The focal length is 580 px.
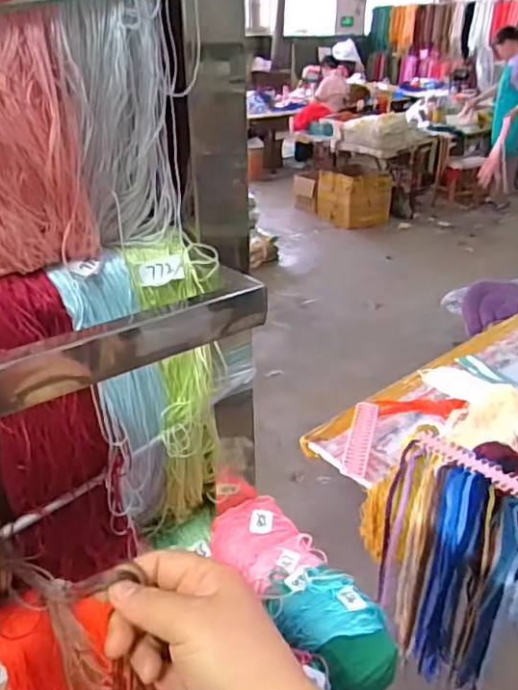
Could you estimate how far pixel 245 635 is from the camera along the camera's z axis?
0.305 m

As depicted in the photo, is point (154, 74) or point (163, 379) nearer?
point (154, 74)

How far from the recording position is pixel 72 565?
0.450 meters

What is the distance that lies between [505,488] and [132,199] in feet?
3.563

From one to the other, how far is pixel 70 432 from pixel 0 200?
0.159 metres

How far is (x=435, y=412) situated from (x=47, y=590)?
1.316 metres

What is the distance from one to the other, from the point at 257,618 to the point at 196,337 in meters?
0.169

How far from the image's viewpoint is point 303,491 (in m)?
2.190

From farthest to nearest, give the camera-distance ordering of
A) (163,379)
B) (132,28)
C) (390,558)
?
1. (390,558)
2. (163,379)
3. (132,28)

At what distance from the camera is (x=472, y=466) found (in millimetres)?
1265

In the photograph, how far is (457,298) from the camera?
267.9 cm

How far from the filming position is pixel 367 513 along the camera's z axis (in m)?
1.318

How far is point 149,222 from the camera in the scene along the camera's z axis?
42.1cm

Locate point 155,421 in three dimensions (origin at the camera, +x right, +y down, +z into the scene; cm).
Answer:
(-8.3, 6.2, 46.6)

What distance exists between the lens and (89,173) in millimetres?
386

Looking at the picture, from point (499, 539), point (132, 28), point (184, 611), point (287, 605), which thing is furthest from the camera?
point (499, 539)

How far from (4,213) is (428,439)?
1158mm

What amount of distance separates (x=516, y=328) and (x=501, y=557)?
3.636 feet

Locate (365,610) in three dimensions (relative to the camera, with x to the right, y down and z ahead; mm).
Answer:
(93, 232, 503)

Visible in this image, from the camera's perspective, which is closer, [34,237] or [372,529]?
[34,237]

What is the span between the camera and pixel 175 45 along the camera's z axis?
0.379m

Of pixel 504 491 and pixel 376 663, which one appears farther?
pixel 504 491

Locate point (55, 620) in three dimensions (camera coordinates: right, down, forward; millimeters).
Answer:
(-171, 232, 489)
